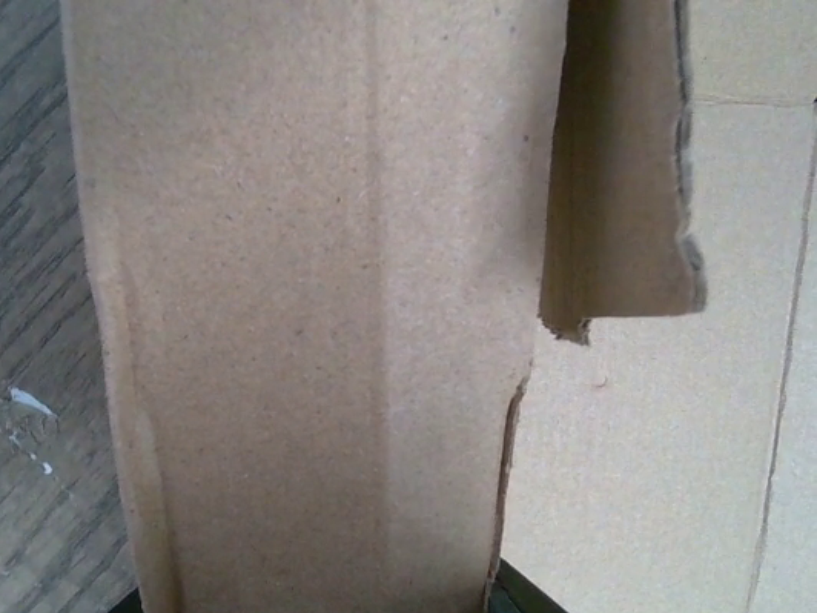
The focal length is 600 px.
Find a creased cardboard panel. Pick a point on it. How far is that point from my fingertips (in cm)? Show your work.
Where the fingertips would meet: pixel (335, 593), depth: about 9.5 cm
Creased cardboard panel: pixel (310, 384), depth: about 6.7 cm
Ahead = object depth - fingertip depth = 6.7 - 9.5 = -2.8 cm
Right of the fingertips: about -0.3 cm
Down from the fingertips: about -3.3 cm
Straight-line distance = sqrt(ahead^2 + right^2 + down^2) = sqrt((-2.8)^2 + (-0.3)^2 + (-3.3)^2) = 4.3 cm
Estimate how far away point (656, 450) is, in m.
0.170
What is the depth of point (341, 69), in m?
0.061
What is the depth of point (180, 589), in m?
0.070
